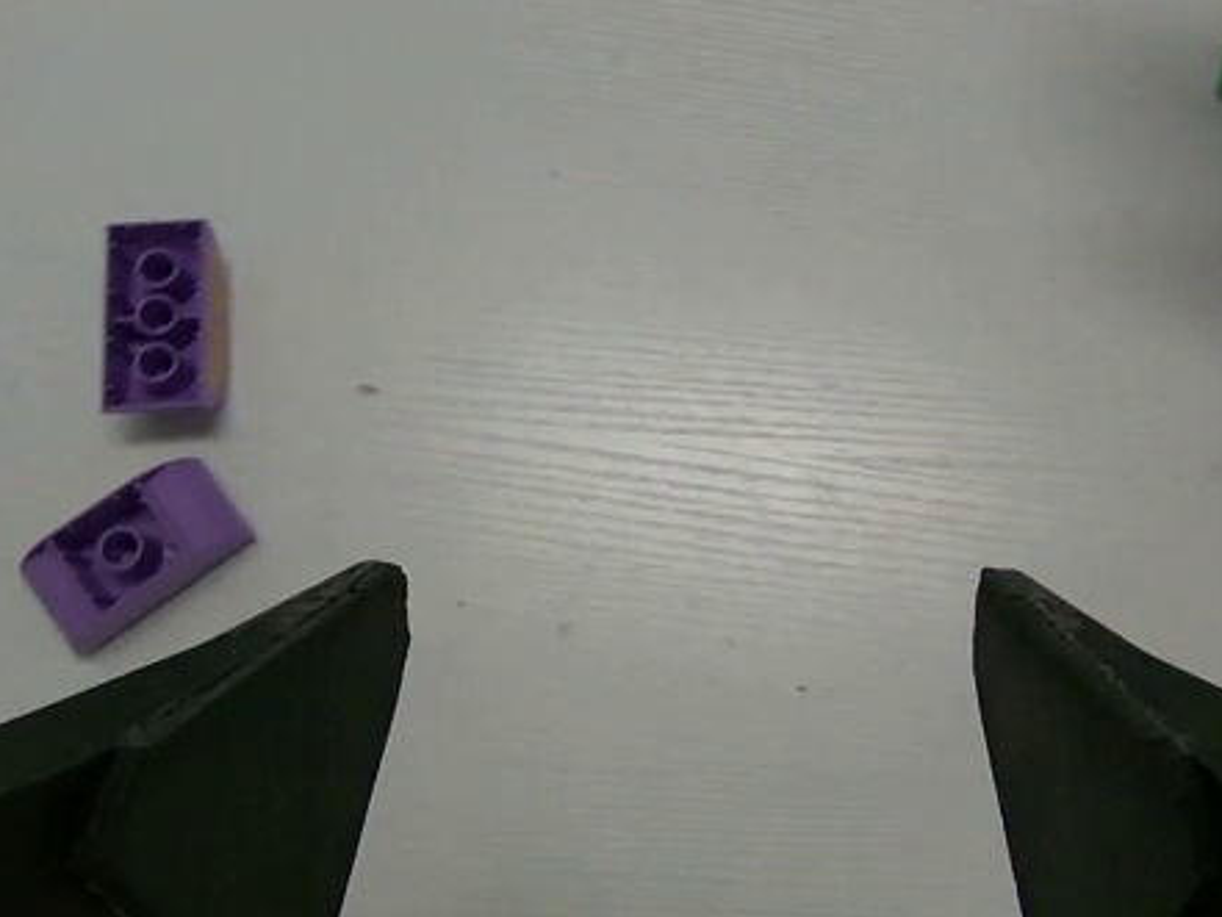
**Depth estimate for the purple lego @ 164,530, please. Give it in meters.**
Around 0.332 m.

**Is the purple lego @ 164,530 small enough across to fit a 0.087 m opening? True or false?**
True.

